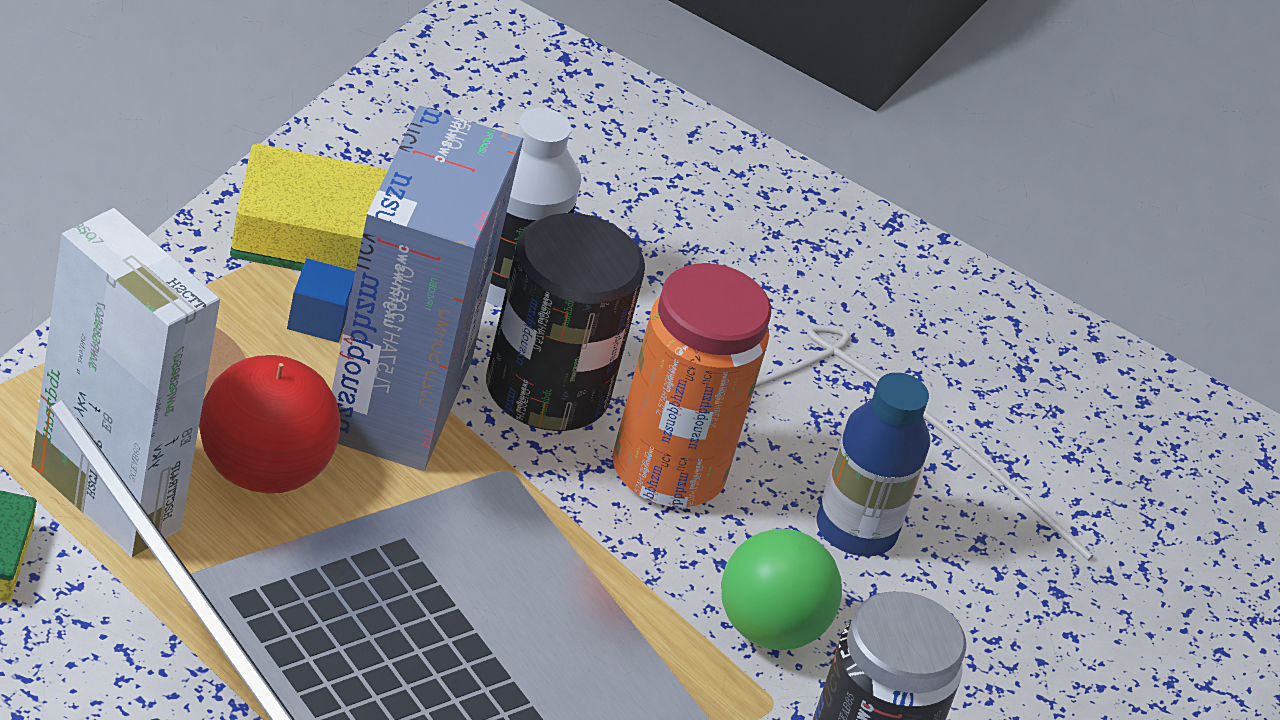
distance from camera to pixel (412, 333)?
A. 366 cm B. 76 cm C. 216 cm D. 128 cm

C

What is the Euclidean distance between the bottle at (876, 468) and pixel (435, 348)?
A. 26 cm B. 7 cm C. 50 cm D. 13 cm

A

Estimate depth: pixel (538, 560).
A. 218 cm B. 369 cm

A

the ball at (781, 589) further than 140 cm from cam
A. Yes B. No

A

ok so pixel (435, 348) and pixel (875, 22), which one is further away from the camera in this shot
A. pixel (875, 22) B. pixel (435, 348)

A

